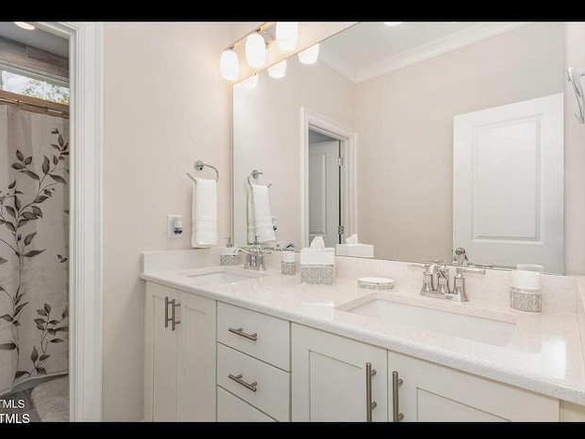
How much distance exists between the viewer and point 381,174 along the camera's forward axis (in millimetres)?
1360

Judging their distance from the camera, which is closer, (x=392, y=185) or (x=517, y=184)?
(x=517, y=184)

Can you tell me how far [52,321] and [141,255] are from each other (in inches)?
41.5

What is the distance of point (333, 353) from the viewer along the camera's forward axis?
813 millimetres

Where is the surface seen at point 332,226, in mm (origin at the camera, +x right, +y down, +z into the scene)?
(196, 35, 1526)

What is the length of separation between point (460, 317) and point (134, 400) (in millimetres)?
1522

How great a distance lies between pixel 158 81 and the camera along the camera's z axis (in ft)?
5.36

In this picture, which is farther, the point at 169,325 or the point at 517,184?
the point at 169,325

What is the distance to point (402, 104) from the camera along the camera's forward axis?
4.23 feet

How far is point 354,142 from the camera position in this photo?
4.70ft

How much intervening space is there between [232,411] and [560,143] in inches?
54.4

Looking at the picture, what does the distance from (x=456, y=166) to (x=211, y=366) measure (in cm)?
118

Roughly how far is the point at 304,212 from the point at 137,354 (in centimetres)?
109

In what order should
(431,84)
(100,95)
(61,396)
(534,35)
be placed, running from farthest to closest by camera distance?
(61,396), (100,95), (431,84), (534,35)

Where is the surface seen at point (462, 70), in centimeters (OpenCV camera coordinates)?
(63, -55, 115)

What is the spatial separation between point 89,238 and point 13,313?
3.31 feet

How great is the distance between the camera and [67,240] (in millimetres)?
2098

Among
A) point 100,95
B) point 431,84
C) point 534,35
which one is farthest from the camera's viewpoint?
point 100,95

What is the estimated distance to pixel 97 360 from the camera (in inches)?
55.8

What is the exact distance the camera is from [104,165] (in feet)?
4.73

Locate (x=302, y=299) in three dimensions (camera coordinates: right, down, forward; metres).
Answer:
(0.03, 0.27, 1.04)

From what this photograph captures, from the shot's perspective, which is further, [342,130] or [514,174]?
[342,130]

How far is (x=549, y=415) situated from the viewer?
54 centimetres
